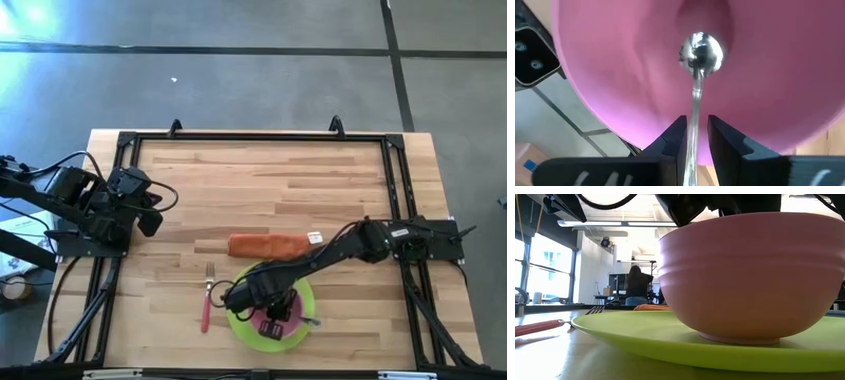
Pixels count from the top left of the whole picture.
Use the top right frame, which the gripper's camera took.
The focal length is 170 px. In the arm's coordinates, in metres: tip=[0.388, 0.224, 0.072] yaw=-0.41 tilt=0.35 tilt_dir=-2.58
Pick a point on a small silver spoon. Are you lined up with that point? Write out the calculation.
Small silver spoon: pixel (701, 51)
Spot straight below the gripper: (704, 88)
Gap right in the picture ≈ -0.006 m
Gap up in the picture ≈ 0.030 m
Picture right, in the arm's axes = (cos(yaw), sin(yaw)) = (cos(-0.41), sin(-0.41)) = (0.917, -0.399)
Picture up, in the arm's axes = (-sin(yaw), cos(yaw)) = (0.399, 0.917)
Move = gap right × picture right + gap up × picture up = -0.006 × (0.917, -0.399) + 0.030 × (0.399, 0.917) = (0.006, 0.030) m
Target = tip + move = (0.388, 0.224) + (0.006, 0.030) = (0.394, 0.254) m
Distance to move = √(0.006² + 0.030²) = 0.031 m
Lined up (within 0.02 m)? 0.031 ≥ 0.02, so no
